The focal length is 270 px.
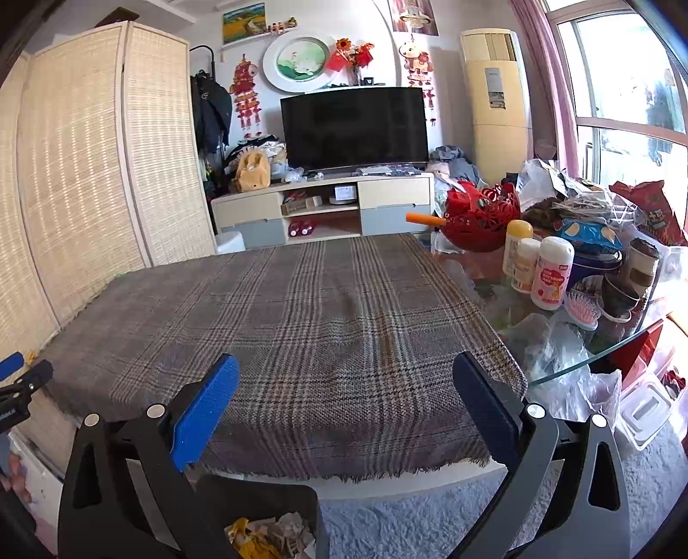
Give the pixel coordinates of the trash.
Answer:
(269, 537)

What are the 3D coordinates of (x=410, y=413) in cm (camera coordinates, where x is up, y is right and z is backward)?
(-12.2, 6.3, -22.2)

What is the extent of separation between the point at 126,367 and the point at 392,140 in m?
2.02

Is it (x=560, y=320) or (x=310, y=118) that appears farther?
(x=310, y=118)

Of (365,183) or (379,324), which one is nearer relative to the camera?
(379,324)

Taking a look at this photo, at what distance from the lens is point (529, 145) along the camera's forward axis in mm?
1303

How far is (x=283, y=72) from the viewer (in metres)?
1.61

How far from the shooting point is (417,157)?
1.81m

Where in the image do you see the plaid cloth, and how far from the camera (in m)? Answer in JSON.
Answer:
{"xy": [280, 326], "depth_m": 0.371}

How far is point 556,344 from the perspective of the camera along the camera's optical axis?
0.30 meters

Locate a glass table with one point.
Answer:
[602,344]

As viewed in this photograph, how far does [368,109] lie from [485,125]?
87.3 centimetres

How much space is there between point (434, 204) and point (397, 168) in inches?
14.09

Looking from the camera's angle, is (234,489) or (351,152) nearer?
(234,489)

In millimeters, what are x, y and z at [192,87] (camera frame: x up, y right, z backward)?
(1562, -1206, -1423)

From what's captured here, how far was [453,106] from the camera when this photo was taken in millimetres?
1695

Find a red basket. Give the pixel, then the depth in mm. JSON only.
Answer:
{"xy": [481, 214], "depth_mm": 463}

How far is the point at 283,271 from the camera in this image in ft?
1.79

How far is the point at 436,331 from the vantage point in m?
0.32

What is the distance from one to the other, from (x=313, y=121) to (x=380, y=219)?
918mm

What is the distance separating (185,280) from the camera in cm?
57.8
